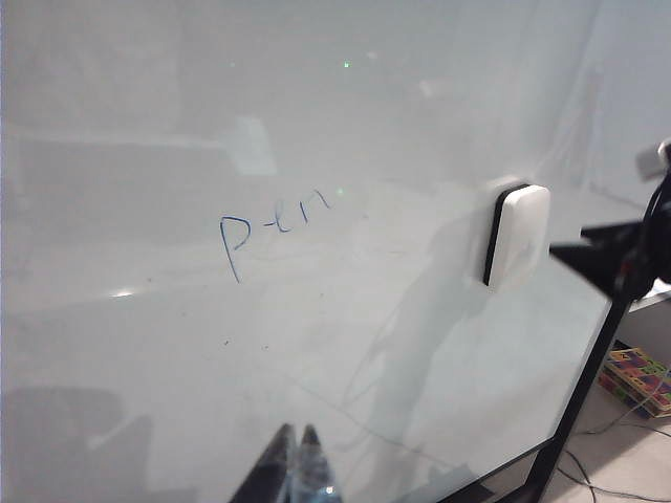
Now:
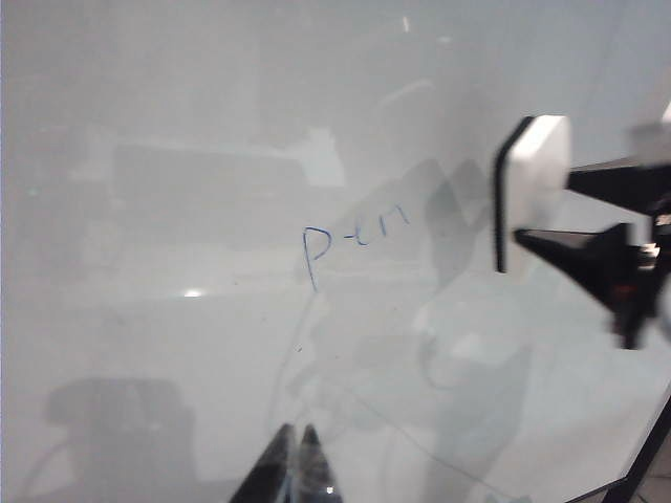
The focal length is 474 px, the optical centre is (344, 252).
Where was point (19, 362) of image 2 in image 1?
out of view
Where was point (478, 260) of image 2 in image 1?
[401, 241]
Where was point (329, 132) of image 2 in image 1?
[239, 118]
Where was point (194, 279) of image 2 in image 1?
[105, 279]
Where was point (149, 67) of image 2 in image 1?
[33, 54]
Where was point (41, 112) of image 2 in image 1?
out of view
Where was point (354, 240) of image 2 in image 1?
[275, 227]
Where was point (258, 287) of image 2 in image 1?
[177, 283]
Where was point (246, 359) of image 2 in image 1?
[172, 359]
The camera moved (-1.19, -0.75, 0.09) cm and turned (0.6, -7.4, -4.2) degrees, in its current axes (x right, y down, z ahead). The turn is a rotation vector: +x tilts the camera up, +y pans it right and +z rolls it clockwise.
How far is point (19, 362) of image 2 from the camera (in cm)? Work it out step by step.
Same point in image 1: out of view, so can't triangulate
Depth ≈ 30.3 cm
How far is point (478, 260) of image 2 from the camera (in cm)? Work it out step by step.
Same point in image 1: (401, 241)
Lens distortion: small
Without the rotation = (401, 241) rotated by (-0.6, 7.4, 4.2) degrees = (465, 252)
Parallax in x = 465 - 478 = -13 px
Pixels from centre = 465 - 344 = 121 px
Depth = (focal length * move right - pixels from centre * move ahead) / parallax = (474 * (-1.19) - 121 * 0.09) / (-13) = (-564.06 - 10.89) / (-13) = -574.95 / (-13) = 44.2 cm
